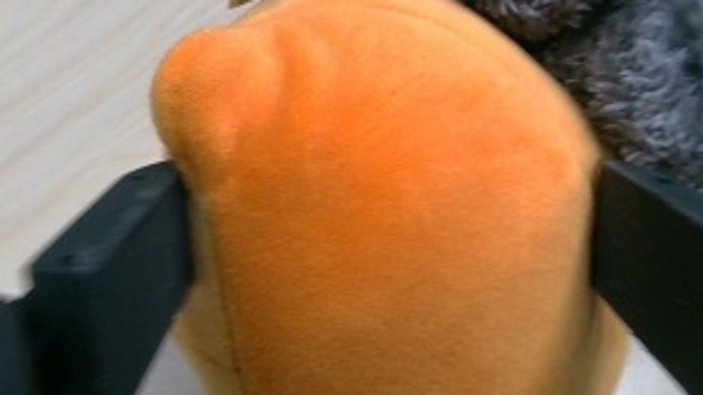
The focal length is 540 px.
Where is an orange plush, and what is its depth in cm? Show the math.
Pixel: (388, 229)
Edge pixels: (195, 238), (593, 198)
Apparent span = √((593 - 195)² + (238 - 198)²) = 400 px
Physical span ≈ 6.6 cm
Distance = focal length · physical span / apparent span = 540 · 6.6 / 400 = 8.9 cm
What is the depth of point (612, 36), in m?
0.11
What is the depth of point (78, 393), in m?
0.06
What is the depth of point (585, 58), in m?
0.12
